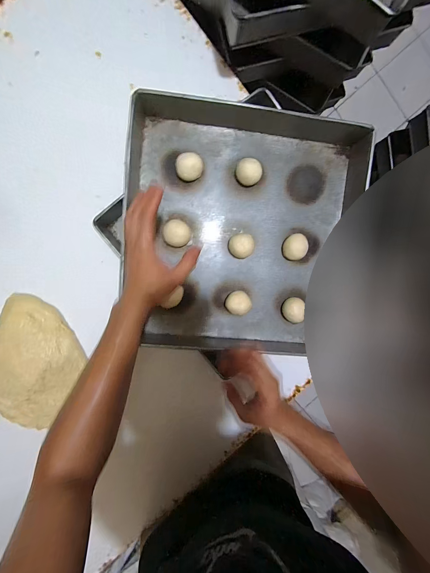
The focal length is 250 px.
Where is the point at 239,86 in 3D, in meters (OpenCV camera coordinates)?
(0.050, -0.410, 0.507)

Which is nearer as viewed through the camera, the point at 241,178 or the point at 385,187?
the point at 241,178

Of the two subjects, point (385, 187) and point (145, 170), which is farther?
point (385, 187)

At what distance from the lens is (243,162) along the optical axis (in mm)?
442

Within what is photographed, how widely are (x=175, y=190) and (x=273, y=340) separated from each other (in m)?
0.351

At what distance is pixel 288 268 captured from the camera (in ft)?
1.626

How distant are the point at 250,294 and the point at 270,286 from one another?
0.149ft

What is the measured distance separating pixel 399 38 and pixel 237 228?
4.964 ft

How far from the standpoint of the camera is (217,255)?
1.591 ft

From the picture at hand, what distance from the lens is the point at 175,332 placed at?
0.485 meters

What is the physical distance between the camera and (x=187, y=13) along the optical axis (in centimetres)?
48.0

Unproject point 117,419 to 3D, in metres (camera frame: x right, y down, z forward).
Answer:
(-0.139, 0.191, 0.353)

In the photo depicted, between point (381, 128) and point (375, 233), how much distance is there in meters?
1.293

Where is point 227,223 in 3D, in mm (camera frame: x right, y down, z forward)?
(24, -123, 481)

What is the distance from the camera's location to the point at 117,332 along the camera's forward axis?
34.0 centimetres

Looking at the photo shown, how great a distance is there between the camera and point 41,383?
48.8cm

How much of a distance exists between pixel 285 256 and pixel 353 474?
36.2 centimetres

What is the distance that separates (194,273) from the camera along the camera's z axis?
0.482 metres

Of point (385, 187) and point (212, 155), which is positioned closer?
point (212, 155)

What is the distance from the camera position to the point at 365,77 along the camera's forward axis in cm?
126.8

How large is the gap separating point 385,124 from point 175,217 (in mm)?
1551
